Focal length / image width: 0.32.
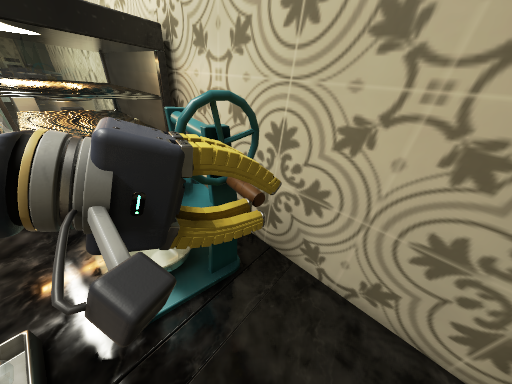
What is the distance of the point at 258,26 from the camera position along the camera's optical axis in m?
0.325

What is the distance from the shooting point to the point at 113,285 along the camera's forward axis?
0.224 feet

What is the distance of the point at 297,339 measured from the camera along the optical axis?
0.324m

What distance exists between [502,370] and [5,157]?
0.569 m

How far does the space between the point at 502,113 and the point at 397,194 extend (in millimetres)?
127

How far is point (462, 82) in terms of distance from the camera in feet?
0.646

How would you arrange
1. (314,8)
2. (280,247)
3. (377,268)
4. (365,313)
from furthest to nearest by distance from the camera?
1. (280,247)
2. (365,313)
3. (377,268)
4. (314,8)

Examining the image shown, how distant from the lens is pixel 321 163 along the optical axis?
33.2 centimetres

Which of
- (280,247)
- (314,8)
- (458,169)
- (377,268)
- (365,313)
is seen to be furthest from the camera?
(280,247)

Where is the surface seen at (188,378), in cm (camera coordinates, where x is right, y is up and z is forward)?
(-10.1, -27.8, 26.8)

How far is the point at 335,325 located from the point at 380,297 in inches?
3.98

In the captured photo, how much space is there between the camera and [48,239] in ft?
1.492

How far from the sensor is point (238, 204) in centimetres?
22.7

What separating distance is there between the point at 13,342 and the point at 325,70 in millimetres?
610

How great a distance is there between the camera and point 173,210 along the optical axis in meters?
0.144

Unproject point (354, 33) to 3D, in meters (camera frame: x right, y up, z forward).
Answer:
(0.132, 0.213, 0.242)

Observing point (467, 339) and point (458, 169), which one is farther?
point (467, 339)

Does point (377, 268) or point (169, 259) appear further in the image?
point (169, 259)

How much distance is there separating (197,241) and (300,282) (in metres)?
0.337

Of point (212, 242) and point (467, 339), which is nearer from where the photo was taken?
point (212, 242)

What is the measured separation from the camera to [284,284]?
0.412 meters

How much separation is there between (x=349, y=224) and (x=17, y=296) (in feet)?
2.091

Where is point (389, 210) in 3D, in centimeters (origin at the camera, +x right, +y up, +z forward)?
(21.0, -2.9, 28.4)
